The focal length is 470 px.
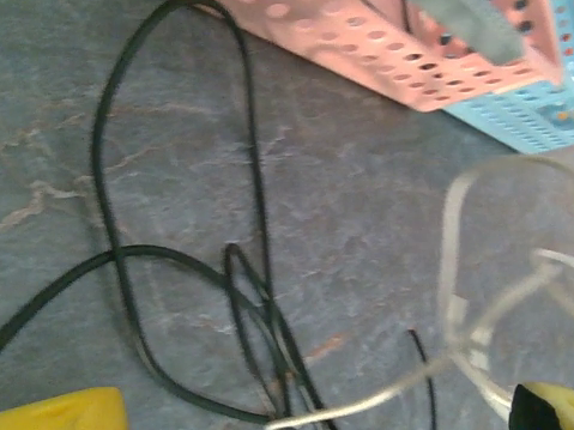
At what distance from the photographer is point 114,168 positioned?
151 millimetres

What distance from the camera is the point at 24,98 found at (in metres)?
0.14

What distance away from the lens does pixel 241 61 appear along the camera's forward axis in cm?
20.2

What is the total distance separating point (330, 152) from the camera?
23.2 centimetres

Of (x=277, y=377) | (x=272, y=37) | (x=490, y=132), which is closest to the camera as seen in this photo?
(x=277, y=377)

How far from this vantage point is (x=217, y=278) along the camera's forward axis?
16.7 cm

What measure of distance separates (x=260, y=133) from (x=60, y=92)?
0.262 ft

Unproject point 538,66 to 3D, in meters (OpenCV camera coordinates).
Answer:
(0.119, -0.070, 0.218)

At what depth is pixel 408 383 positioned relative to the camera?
239 mm

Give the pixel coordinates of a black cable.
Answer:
[272,335]

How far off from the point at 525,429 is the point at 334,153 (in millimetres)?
168

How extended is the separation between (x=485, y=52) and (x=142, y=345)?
6.98 inches

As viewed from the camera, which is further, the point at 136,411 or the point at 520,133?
the point at 520,133

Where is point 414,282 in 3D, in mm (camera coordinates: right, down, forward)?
(72, 38, 264)

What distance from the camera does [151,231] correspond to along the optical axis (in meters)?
0.16

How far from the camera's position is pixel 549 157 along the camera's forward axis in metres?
0.52

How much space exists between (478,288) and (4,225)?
0.957 feet

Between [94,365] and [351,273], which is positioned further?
[351,273]
